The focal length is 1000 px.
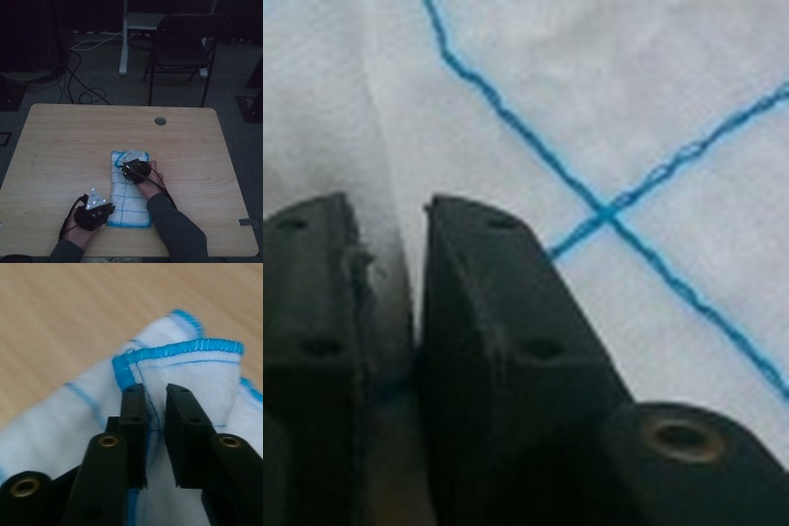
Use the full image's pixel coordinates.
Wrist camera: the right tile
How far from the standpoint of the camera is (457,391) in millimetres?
83

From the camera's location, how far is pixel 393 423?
9.2cm

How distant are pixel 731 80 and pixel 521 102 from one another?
0.03 metres

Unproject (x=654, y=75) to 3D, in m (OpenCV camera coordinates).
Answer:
(0.016, -0.026, 0.143)

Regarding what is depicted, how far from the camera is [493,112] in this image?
0.13 m

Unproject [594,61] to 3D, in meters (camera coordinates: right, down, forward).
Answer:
(0.008, -0.027, 0.139)

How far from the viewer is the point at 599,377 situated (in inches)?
3.01

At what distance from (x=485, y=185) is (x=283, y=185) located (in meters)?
0.03

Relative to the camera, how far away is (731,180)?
0.455 ft

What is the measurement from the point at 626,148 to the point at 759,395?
3.5cm

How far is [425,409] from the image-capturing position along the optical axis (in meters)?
0.09

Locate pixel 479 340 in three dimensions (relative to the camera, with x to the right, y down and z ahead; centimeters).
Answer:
(-0.4, 0.6, 7.8)

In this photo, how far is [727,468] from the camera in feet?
0.23

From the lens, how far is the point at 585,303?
119 millimetres

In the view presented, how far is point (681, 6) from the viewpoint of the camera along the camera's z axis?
0.498ft

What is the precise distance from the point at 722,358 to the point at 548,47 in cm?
4.6
